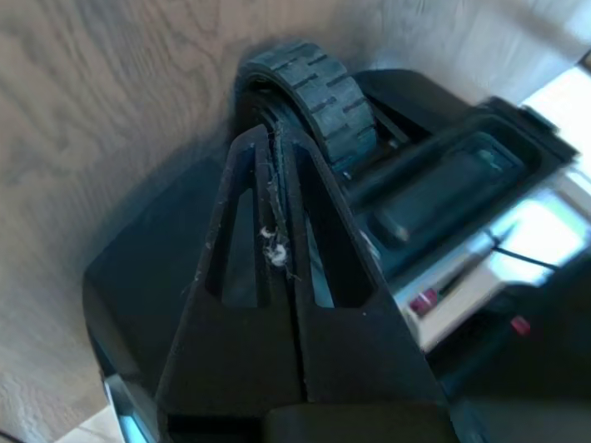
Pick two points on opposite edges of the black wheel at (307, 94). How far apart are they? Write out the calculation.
Actual size ≈ 12.3 cm
Endpoints: (251, 58), (376, 138)
Size in pixels = √((376 − 251)² + (138 − 58)²) = 148 px
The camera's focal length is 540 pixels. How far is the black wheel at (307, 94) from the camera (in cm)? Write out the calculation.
Distance from the camera = focal length × actual size ÷ size in pixels = 540 × 12.3 ÷ 148 = 44.9 cm
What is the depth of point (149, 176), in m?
0.55
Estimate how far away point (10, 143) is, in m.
0.40
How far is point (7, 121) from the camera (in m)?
0.38
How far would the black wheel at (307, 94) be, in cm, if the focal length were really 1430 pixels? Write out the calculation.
Distance from the camera = focal length × actual size ÷ size in pixels = 1430 × 12.3 ÷ 148 = 118.8 cm
